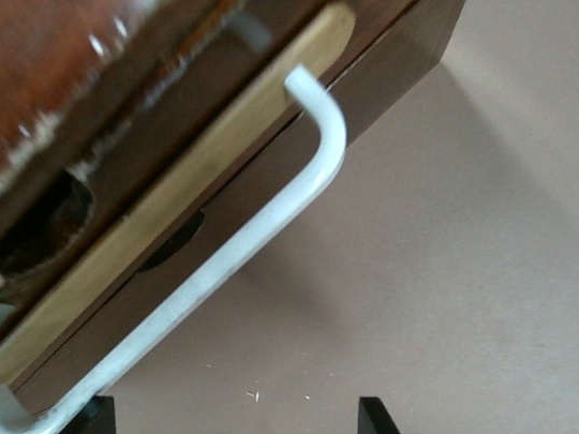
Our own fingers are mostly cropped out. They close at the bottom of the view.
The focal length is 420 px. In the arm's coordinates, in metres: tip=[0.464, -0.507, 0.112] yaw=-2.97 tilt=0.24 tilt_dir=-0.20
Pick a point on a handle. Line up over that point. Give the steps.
Handle: pixel (180, 305)
Going straight down, the gripper lands at: (287, 352)
Error right in the picture: about -0.003 m
Error up in the picture: about 0.049 m
Picture right, in the arm's axes = (cos(yaw), sin(yaw)) = (cos(-2.97), sin(-2.97)) = (-0.985, -0.171)
Picture up, in the arm's axes = (-sin(yaw), cos(yaw)) = (0.171, -0.985)
Move = error right * picture right + error up * picture up = -0.003 * (-0.985, -0.171) + 0.049 * (0.171, -0.985) = (0.011, -0.048) m
Target = tip + move = (0.464, -0.507) + (0.011, -0.048) = (0.475, -0.555) m
Distance to move = sqrt(0.011^2 + (-0.048)^2) = 0.049 m
Lined up already (within 0.02 m)? 0.049 >= 0.02, so no
